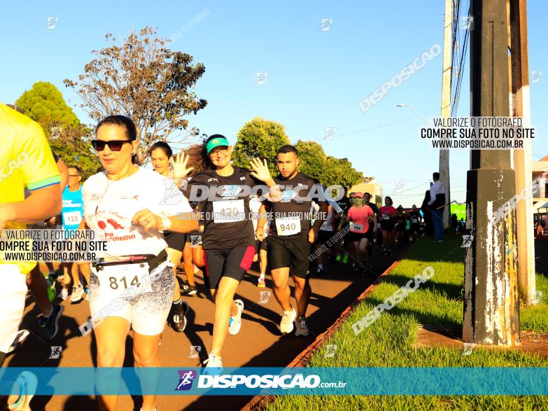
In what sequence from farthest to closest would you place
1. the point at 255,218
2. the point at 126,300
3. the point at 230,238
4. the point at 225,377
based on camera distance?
the point at 255,218 → the point at 230,238 → the point at 225,377 → the point at 126,300

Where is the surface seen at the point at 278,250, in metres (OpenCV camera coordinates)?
(0.05, 0.57, 7.17)

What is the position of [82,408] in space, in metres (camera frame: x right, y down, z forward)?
(-1.50, 1.60, 4.37)

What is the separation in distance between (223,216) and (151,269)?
2.38m

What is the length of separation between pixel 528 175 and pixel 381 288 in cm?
272

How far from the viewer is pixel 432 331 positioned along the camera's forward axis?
5.86 m

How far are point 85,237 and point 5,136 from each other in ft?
4.18

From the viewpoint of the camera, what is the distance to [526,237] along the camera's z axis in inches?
314

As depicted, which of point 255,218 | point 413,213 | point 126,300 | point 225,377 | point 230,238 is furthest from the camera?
point 413,213

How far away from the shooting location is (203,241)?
243 inches

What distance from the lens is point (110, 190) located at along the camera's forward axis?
378cm

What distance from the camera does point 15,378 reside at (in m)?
4.56

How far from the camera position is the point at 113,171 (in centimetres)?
378

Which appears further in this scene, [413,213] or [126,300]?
[413,213]

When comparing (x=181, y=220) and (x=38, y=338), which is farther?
(x=38, y=338)

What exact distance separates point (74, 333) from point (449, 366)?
15.3ft

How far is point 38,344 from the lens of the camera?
6.47 m

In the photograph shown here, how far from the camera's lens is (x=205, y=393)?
4.83 meters

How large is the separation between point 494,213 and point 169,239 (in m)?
4.55

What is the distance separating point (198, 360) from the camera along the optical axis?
5.79 m

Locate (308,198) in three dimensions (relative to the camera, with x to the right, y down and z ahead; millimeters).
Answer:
(454, -91, 7295)

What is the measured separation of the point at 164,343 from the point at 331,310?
10.3ft
